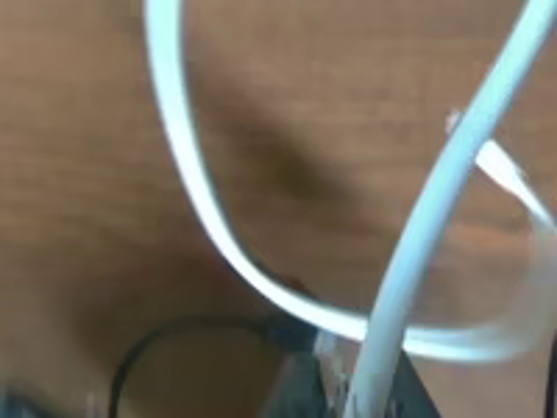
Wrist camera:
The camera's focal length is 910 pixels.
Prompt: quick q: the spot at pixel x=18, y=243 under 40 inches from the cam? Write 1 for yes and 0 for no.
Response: 1

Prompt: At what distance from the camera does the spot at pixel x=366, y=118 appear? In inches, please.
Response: 19.6

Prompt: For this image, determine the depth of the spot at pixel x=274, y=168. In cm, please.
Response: 50.5

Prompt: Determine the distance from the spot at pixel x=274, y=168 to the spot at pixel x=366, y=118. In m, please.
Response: 0.058

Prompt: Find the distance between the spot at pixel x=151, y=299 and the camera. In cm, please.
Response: 50.7

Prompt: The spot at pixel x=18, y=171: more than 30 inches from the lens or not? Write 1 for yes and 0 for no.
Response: 0

